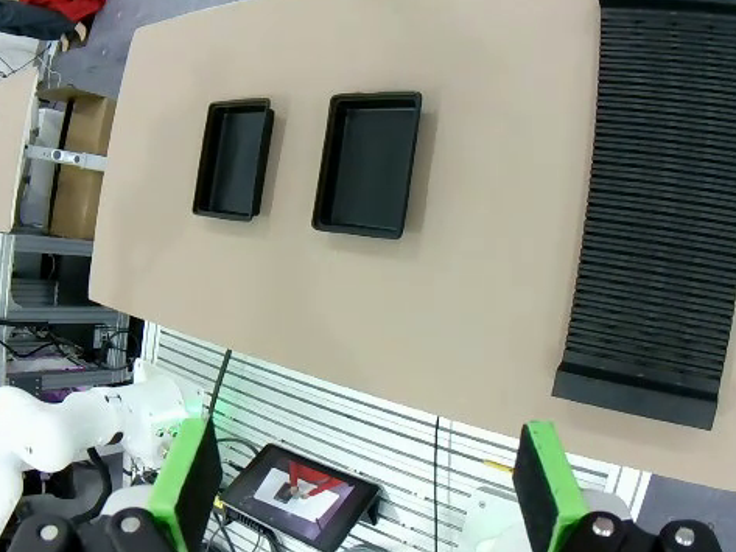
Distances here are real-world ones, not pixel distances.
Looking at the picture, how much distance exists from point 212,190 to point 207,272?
0.451 ft

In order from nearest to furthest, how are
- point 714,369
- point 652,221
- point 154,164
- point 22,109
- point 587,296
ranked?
point 714,369 < point 652,221 < point 587,296 < point 154,164 < point 22,109

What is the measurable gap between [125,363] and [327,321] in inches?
73.21

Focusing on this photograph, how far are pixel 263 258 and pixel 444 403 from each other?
0.350 meters

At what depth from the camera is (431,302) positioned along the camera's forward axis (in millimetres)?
691

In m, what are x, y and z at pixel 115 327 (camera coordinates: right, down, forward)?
(-1.090, 0.222, 2.241)

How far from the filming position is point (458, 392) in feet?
2.188

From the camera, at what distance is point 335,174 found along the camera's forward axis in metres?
0.762

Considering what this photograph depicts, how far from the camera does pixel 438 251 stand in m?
0.689

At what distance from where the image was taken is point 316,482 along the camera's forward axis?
891 millimetres

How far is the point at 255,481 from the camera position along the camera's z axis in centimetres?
91.4

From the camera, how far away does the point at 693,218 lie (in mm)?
512

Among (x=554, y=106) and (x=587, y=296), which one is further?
(x=554, y=106)

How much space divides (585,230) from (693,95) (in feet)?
0.644

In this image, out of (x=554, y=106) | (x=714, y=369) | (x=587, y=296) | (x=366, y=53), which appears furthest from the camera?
(x=366, y=53)

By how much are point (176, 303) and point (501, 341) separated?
573 millimetres

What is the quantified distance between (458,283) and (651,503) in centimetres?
107.7

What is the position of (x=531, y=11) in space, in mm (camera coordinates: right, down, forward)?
(207, -334, 630)

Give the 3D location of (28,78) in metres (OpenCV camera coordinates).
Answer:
(-1.209, -0.709, 1.648)

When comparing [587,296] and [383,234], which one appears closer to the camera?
[587,296]

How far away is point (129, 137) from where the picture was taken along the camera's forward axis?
103.6 centimetres

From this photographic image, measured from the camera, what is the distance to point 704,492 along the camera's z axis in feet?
3.960

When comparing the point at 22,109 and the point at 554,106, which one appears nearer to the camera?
the point at 554,106
